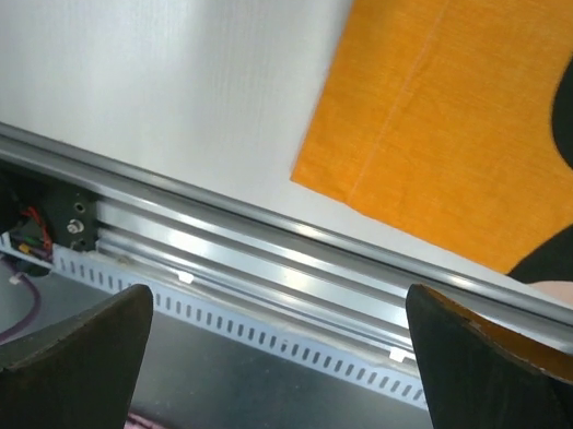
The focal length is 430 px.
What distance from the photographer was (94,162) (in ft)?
1.188

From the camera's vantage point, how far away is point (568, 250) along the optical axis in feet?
0.924

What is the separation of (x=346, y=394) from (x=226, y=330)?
0.135 m

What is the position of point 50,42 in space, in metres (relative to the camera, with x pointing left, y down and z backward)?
(0.172, -0.126, -0.315)

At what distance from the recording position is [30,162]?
0.374 metres

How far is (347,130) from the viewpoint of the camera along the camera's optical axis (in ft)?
0.930

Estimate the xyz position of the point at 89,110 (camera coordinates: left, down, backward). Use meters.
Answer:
(0.154, -0.081, -0.336)

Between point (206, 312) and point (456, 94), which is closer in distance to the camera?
point (456, 94)

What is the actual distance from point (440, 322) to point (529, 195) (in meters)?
0.196

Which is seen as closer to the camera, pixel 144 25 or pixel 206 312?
pixel 144 25

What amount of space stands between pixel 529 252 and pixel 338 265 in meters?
0.137

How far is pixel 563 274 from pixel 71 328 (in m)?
0.310

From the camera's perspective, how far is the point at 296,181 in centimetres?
31.3

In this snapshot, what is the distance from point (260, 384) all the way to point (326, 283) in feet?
0.545

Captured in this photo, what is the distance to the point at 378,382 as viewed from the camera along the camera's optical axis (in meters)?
0.395

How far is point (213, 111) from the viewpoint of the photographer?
0.305 meters

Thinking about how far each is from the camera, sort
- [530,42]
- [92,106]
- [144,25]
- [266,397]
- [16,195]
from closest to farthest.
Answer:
[530,42], [144,25], [92,106], [16,195], [266,397]

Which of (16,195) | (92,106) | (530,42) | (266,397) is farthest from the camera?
(266,397)

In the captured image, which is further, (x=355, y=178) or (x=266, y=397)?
(x=266, y=397)

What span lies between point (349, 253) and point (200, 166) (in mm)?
134

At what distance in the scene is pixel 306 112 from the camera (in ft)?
0.940

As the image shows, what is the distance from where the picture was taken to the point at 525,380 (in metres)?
0.075

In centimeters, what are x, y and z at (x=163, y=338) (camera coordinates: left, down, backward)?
(13.2, 13.5, -45.6)
